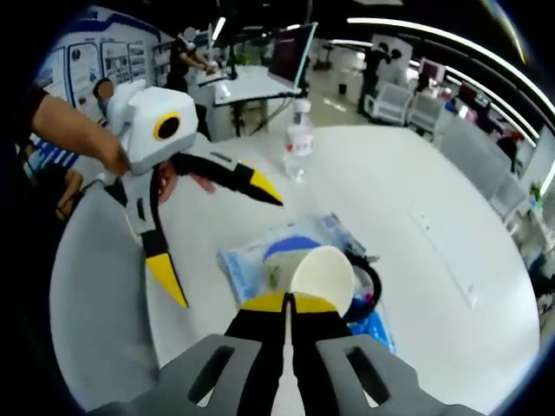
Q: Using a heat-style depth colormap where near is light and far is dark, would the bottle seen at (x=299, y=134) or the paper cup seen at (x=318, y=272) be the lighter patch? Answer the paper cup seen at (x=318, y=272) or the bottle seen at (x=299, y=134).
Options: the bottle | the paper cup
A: the paper cup
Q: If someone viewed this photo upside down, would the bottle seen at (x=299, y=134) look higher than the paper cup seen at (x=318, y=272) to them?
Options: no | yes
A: no
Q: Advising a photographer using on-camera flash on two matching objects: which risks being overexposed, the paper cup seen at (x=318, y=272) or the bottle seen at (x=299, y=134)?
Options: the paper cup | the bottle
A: the paper cup
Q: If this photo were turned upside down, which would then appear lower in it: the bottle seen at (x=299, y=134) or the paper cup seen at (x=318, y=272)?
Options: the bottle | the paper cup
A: the bottle
